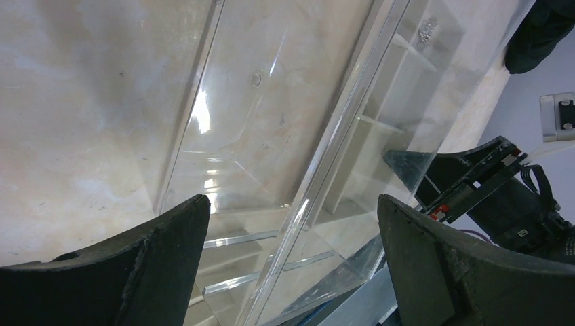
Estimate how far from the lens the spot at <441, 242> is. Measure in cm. Around 8.5 cm.
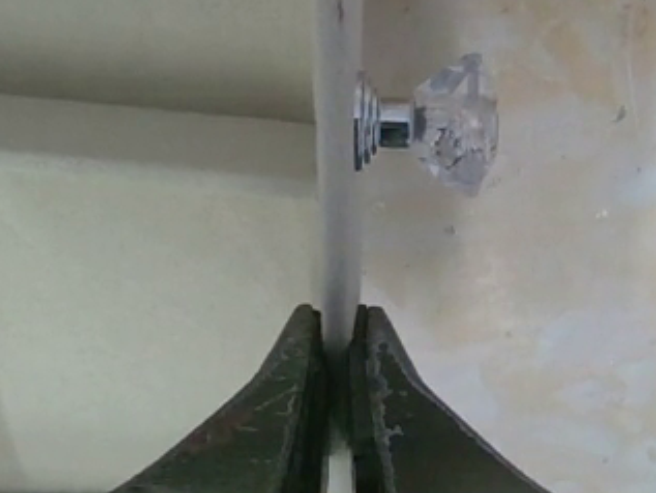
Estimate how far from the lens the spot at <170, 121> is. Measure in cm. Around 15.0 cm.
